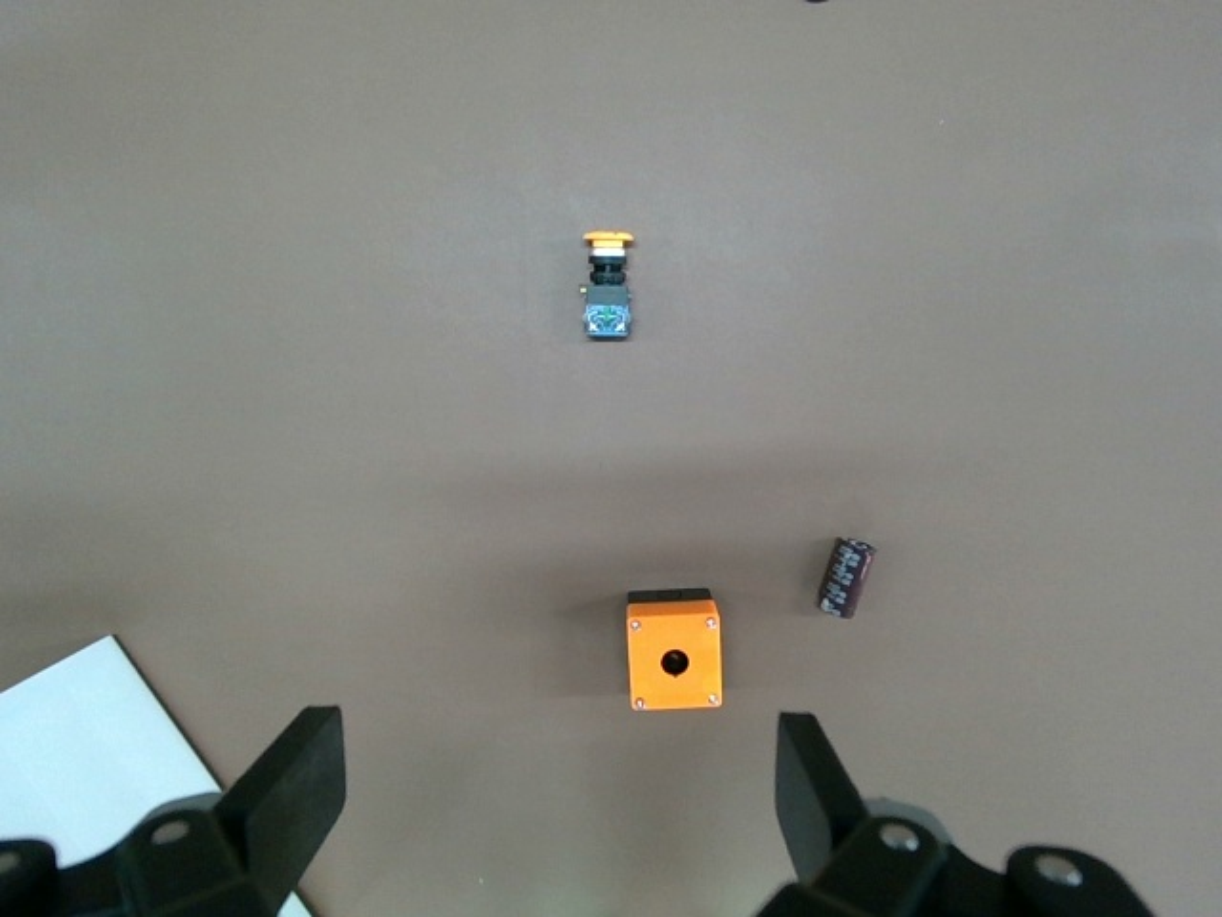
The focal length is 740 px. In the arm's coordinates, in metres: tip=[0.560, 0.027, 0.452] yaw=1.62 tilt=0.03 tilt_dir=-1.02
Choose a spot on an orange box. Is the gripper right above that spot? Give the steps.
Orange box: at (674, 648)
Spot straight below the gripper: (613, 460)
Gap right in the image ~ 0.049 m
Gap up in the image ~ -0.142 m
Image right, in the arm's axes = (cos(yaw), sin(yaw)) = (cos(1.62), sin(1.62)) = (-0.049, 0.999)
Image up, in the arm's axes = (-sin(yaw), cos(yaw)) = (-0.999, -0.049)
Move = gap right * image right + gap up * image up = 0.049 * (-0.049, 0.999) + (-0.142) * (-0.999, -0.049) = (0.139, 0.056) m
New position = tip + move = (0.560, 0.027) + (0.139, 0.056) = (0.699, 0.083) m
Length of the move = sqrt(0.139**2 + 0.056**2) = 0.150 m
Lined up (within 0.02 m)? 0.150 >= 0.02, so no
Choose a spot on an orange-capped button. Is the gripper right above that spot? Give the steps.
Orange-capped button: at (610, 289)
Spot straight below the gripper: (613, 460)
Gap right in the image ~ 0.000 m
Gap up in the image ~ 0.138 m
Image right, in the arm's axes = (cos(yaw), sin(yaw)) = (cos(1.62), sin(1.62)) = (-0.049, 0.999)
Image up, in the arm's axes = (-sin(yaw), cos(yaw)) = (-0.999, -0.049)
Move = gap right * image right + gap up * image up = 0.000 * (-0.049, 0.999) + 0.138 * (-0.999, -0.049) = (-0.138, -0.007) m
New position = tip + move = (0.560, 0.027) + (-0.138, -0.007) = (0.422, 0.020) m
Length of the move = sqrt((-0.138)**2 + (-0.007)**2) = 0.138 m
Lined up (within 0.02 m)? 0.138 >= 0.02, so no
